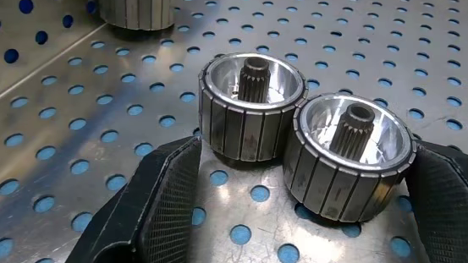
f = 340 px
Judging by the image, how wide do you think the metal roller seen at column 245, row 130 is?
Best guess: 3.0 cm.
